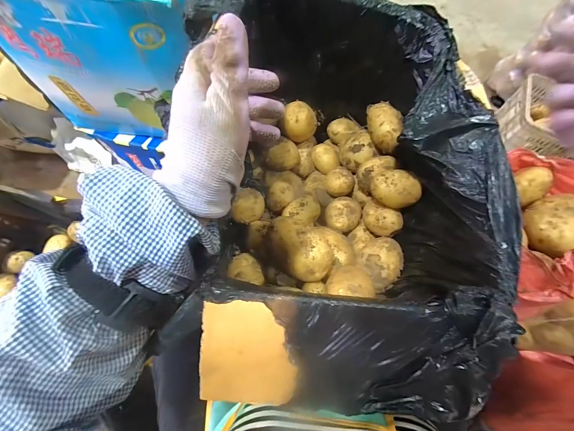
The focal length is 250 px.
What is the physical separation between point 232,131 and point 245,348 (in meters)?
0.175

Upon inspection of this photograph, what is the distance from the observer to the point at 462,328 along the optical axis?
21.9 centimetres

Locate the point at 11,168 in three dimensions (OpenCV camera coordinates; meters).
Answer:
(-1.179, -0.201, 1.067)

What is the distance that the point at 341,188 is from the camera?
521mm

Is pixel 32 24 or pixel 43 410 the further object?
pixel 32 24

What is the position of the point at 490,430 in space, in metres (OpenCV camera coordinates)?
(0.549, 0.579, 0.673)

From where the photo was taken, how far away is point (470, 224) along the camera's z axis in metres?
0.312

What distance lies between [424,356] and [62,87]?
2.768 ft

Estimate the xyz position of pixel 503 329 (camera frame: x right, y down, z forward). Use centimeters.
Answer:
(18.8, 9.9, 21.7)

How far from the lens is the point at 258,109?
0.243m

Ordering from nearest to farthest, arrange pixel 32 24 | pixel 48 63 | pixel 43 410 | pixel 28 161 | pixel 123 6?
pixel 43 410 < pixel 123 6 < pixel 32 24 < pixel 48 63 < pixel 28 161

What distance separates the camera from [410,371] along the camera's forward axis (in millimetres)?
232

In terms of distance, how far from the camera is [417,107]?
1.256ft

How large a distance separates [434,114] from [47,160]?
1.374m

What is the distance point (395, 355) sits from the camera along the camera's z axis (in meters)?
0.227

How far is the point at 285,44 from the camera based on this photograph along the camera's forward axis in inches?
17.87

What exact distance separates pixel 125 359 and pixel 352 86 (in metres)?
0.570

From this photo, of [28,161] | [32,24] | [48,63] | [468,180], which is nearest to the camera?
[468,180]

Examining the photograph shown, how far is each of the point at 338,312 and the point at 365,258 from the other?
0.890ft

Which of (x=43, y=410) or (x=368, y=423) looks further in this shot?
(x=368, y=423)

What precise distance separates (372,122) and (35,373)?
549 millimetres

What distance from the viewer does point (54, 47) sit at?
18.45 inches

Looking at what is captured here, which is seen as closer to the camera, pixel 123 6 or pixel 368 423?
pixel 368 423
